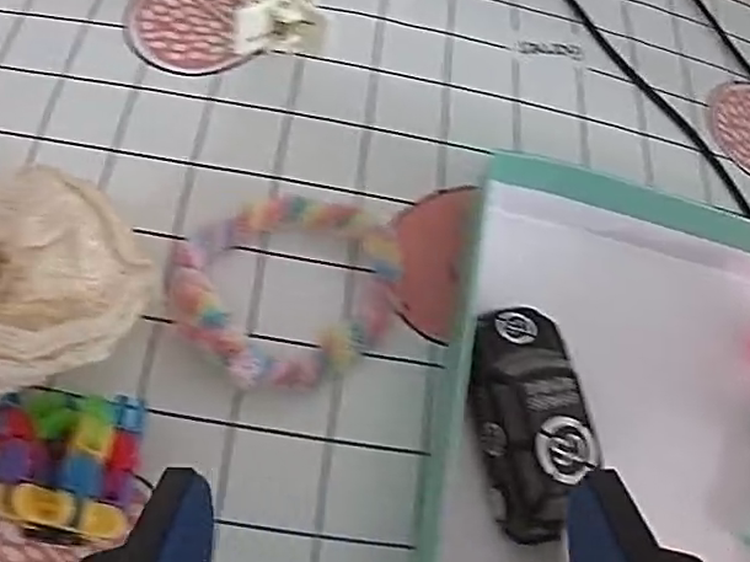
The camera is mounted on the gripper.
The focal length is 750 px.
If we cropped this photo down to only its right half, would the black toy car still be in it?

yes

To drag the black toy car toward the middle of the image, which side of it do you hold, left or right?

left

